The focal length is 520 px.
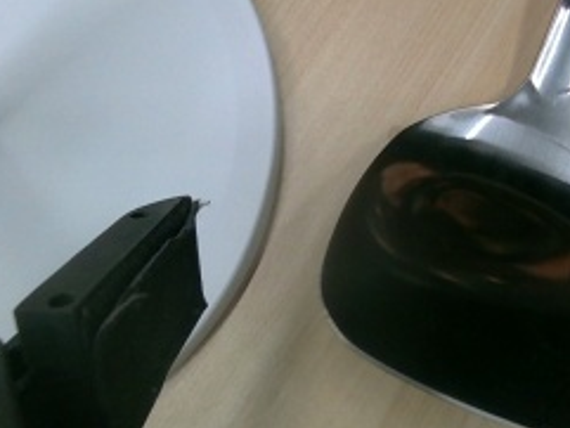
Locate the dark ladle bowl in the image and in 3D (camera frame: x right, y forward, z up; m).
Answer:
(483, 282), at (0.057, 0.141, -0.020)

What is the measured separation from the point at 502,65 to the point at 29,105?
0.159m

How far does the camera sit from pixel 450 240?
0.480ft

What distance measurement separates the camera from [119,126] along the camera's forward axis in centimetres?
17.2

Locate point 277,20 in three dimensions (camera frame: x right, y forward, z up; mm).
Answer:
(-2, 182, 69)

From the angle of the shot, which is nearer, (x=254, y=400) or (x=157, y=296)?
(x=157, y=296)

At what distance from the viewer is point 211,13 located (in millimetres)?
173

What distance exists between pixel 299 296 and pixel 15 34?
0.128 m

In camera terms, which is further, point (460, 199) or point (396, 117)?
point (396, 117)

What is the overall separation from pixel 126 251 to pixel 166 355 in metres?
0.020

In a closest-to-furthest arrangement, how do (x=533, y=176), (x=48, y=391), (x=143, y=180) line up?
(x=48, y=391), (x=533, y=176), (x=143, y=180)

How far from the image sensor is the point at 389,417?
15.9cm

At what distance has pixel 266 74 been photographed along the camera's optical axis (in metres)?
0.167

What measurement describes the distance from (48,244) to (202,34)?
0.082m

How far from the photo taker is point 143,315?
0.079 m

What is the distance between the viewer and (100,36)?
0.177m

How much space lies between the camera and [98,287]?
0.071m

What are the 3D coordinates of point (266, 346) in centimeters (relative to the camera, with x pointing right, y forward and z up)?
(-0.5, 16.6, -4.2)
